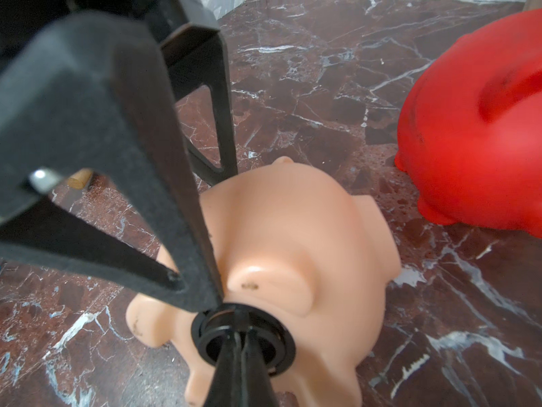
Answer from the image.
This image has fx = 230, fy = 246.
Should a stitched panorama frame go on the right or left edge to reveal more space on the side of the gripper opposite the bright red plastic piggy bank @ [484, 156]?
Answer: left
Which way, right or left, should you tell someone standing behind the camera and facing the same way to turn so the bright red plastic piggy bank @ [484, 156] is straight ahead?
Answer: right
